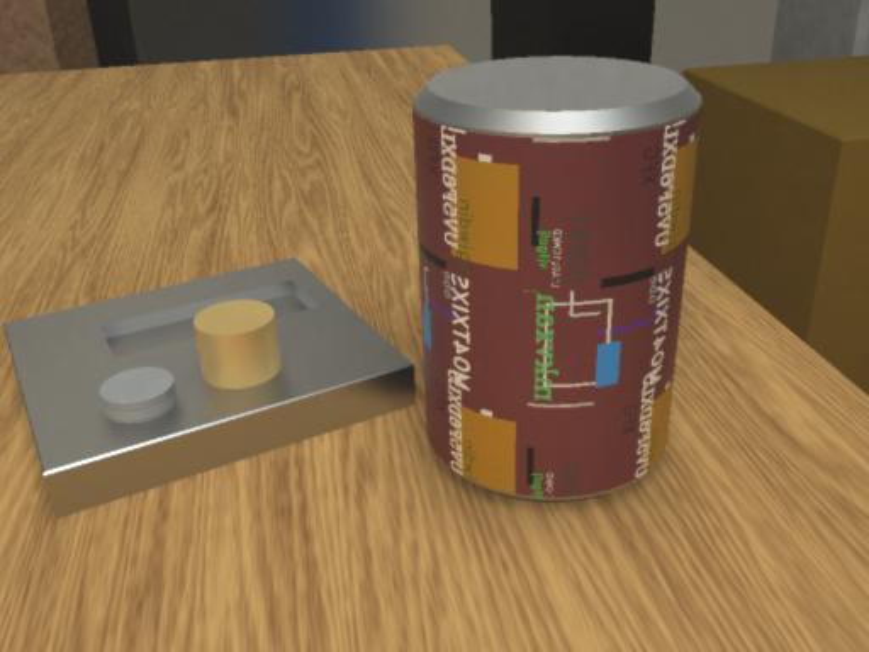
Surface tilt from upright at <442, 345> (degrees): 0
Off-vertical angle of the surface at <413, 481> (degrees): 90
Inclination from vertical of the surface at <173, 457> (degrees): 0
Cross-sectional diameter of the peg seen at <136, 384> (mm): 22
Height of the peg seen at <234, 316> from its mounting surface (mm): 19
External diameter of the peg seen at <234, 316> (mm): 25
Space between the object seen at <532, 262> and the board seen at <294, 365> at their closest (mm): 9
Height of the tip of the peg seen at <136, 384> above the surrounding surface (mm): 7
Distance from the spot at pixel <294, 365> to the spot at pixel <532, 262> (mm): 109
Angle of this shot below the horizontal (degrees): 27
